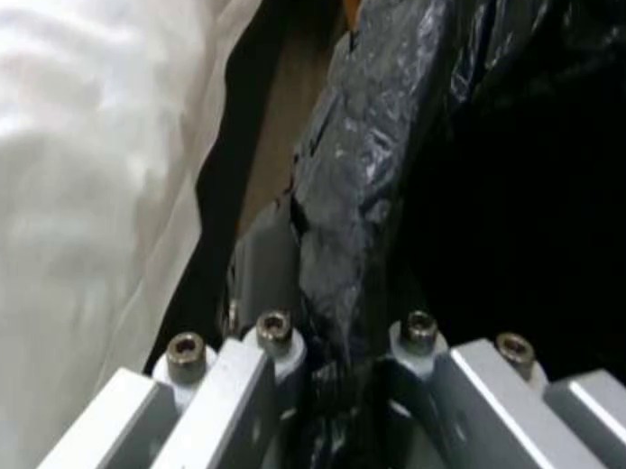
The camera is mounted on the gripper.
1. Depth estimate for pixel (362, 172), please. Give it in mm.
101
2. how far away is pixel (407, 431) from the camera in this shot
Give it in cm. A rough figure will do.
10
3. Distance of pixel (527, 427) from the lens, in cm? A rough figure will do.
7
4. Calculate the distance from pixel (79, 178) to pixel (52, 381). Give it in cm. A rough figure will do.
9
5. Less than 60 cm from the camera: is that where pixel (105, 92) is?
yes
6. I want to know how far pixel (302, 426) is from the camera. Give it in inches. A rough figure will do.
4
